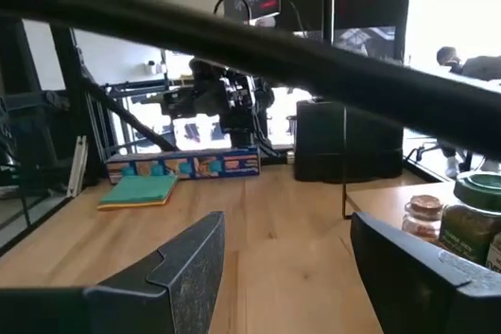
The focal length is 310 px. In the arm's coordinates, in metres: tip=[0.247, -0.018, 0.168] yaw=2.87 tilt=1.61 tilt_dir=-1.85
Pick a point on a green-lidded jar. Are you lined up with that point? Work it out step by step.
Green-lidded jar: at (485, 192)
Going straight down, the gripper lands: below the picture
Gap right in the picture ≈ 0.143 m
Gap up in the picture ≈ 0.095 m
Picture right, in the arm's axes = (cos(yaw), sin(yaw)) = (cos(2.87), sin(2.87)) = (-0.963, 0.268)
Picture up, in the arm's axes = (-sin(yaw), cos(yaw)) = (-0.268, -0.963)
Move = gap right × picture right + gap up × picture up = 0.143 × (-0.963, 0.268) + 0.095 × (-0.268, -0.963) = (-0.163, -0.053) m
New position = tip + move = (0.247, -0.018) + (-0.163, -0.053) = (0.084, -0.071) m
Distance to move = √((-0.163)² + (-0.053)²) = 0.171 m
Lined up (within 0.02 m)? 0.171 ≥ 0.02, so no
